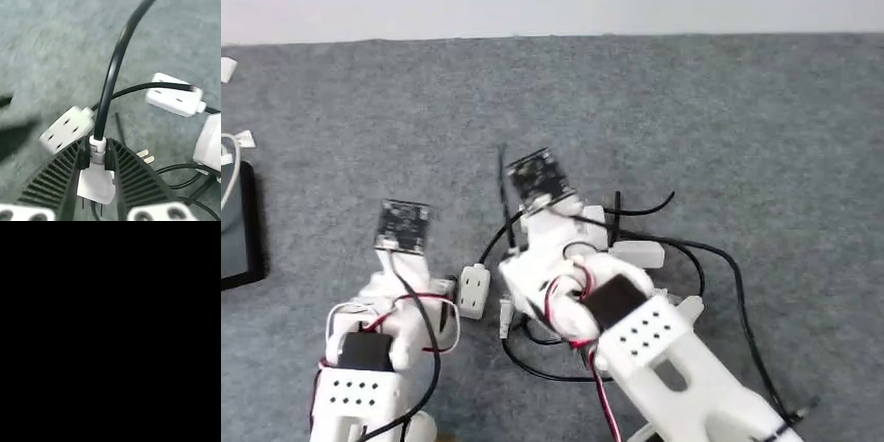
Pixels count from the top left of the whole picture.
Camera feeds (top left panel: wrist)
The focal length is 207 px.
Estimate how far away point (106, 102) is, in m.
0.114
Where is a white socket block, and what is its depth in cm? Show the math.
Position in the image: (68, 129)
Edges: (46, 148), (91, 110)
Size in pixels = √((91 − 46)² + (148 − 110)²) = 59 px
Physical size ≈ 5.7 cm
Distance from the camera = focal length × physical size ÷ size in pixels = 207 × 5.7 ÷ 59 = 20.0 cm
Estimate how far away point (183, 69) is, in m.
0.228
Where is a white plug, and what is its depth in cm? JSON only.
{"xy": [94, 184], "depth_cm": 13.7}
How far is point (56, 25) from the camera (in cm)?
25.0
